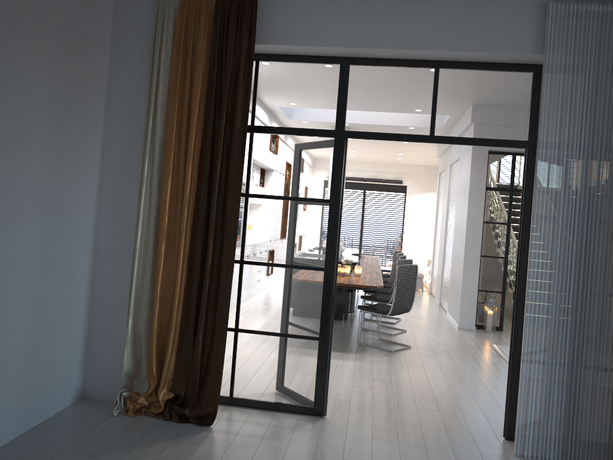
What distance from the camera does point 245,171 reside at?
4076mm

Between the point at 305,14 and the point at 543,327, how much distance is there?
2.72 meters

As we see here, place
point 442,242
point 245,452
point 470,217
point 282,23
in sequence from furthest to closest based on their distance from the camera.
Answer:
point 442,242 → point 470,217 → point 282,23 → point 245,452

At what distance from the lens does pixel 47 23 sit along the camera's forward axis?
324 cm

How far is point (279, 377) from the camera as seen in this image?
158 inches

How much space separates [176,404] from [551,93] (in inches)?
132

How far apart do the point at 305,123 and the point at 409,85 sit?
32.4 inches

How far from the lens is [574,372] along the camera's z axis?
11.5 ft

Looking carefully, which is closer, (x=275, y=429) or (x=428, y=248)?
(x=275, y=429)

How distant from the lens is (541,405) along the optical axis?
3522 millimetres

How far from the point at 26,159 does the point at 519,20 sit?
3.30 metres

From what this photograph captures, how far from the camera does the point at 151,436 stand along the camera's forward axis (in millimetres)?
3409

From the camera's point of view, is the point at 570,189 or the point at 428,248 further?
the point at 428,248

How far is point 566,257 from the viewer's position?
351 cm

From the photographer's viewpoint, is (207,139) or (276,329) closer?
(207,139)

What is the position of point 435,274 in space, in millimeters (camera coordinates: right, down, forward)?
(2773, 1257, 11406)

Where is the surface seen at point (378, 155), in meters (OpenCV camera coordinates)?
(1.99, -1.67, 14.64)

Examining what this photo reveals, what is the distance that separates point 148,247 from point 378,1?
2411 mm

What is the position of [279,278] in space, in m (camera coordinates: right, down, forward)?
(-0.20, 0.47, 4.03)

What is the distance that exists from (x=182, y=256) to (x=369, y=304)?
630cm

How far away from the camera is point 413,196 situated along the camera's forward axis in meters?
16.3

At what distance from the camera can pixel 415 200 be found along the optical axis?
16246mm

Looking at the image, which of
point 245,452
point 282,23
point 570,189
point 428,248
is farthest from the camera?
point 428,248
